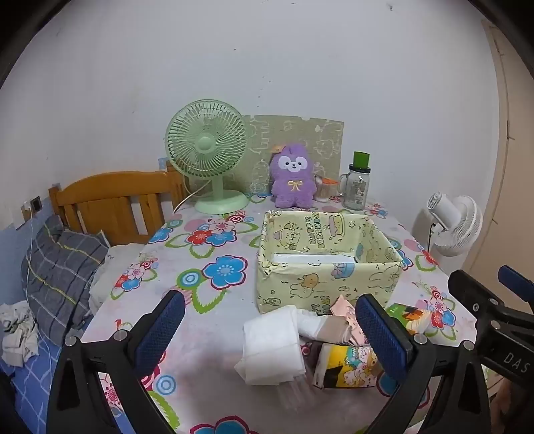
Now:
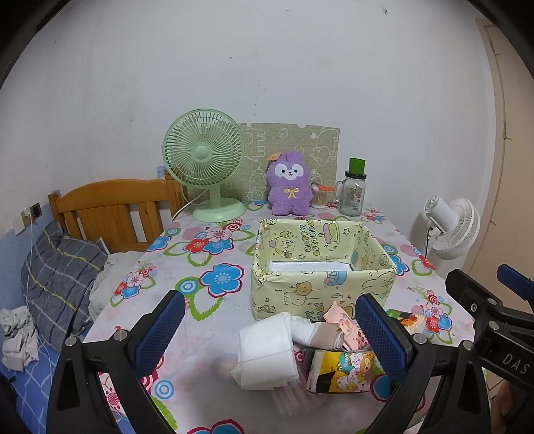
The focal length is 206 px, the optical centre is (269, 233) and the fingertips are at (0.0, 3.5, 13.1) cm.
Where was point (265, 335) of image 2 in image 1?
[270, 329]
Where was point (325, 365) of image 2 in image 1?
[332, 359]
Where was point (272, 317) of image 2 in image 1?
[277, 311]
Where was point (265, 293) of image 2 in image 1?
[270, 285]
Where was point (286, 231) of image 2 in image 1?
[291, 223]
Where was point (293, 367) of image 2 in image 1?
[300, 361]
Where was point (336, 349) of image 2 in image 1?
[343, 342]
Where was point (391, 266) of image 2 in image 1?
[398, 260]
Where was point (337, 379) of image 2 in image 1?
[344, 373]
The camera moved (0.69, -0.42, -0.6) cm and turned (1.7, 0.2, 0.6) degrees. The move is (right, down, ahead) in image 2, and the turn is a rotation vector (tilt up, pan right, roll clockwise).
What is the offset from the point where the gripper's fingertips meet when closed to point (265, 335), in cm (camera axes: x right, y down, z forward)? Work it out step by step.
Match in image 1: (270, 329)
Lens distortion: small
Without the rotation = (270, 329) rotated by (-1.7, -0.2, -0.6) degrees = (270, 337)
Disparity in x = 270 − 265 = 5 px, too small to triangulate
Depth ≈ 21.7 cm
Right of the camera ≈ -0.4 cm
Down from the camera ≈ 11.8 cm
Offset = (right, down, depth) − fingertips = (-0.4, 11.8, 21.7) − (0.0, 3.5, 13.1) = (-0.4, 8.3, 8.6) cm
Between the fingers? no
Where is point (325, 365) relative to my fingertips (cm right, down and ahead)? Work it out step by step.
Match in image 1: (332, 359)
Lens distortion: too large to triangulate
Depth ≈ 17.1 cm
Right of the camera ≈ 5.7 cm
Down from the camera ≈ 13.3 cm
Offset = (right, down, depth) − fingertips = (5.7, 13.3, 17.1) − (0.0, 3.5, 13.1) = (5.7, 9.8, 4.0) cm
Between the fingers? no
